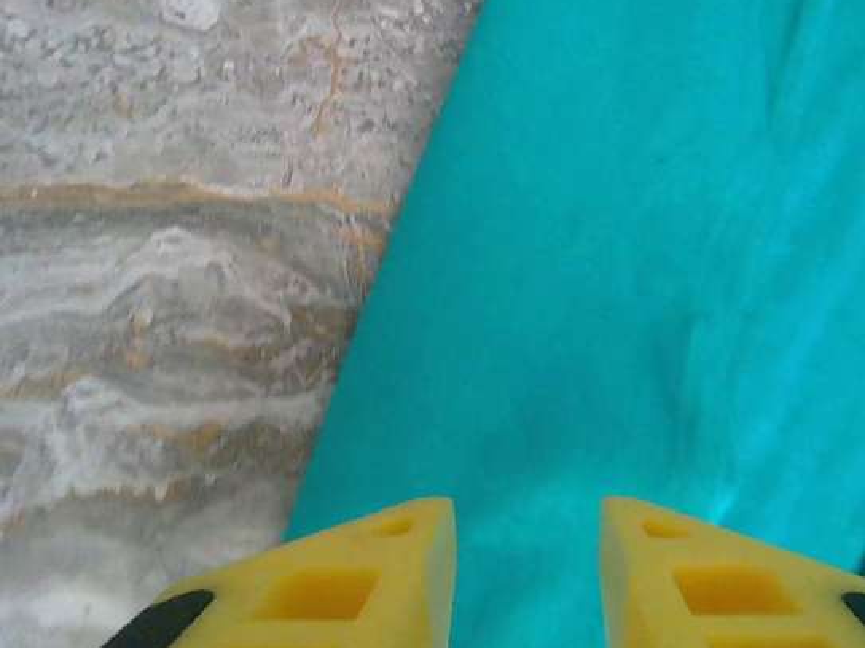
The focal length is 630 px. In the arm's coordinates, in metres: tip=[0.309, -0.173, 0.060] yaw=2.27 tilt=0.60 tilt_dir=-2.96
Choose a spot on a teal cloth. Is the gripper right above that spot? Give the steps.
Teal cloth: at (698, 276)
Where the gripper would land: (467, 478)
Gap right in the image ≈ 0.054 m
Gap up in the image ≈ 0.043 m
Image right, in the arm's axes = (cos(yaw), sin(yaw)) = (cos(2.27), sin(2.27)) = (-0.644, 0.765)
Image up, in the arm's axes = (-sin(yaw), cos(yaw)) = (-0.765, -0.644)
Move = gap right * image right + gap up * image up = 0.054 * (-0.644, 0.765) + 0.043 * (-0.765, -0.644) = (-0.068, 0.014) m
New position = tip + move = (0.309, -0.173) + (-0.068, 0.014) = (0.241, -0.159) m
Distance to move = sqrt((-0.068)^2 + 0.014^2) = 0.069 m
Lined up (within 0.02 m)? 0.069 >= 0.02, so no
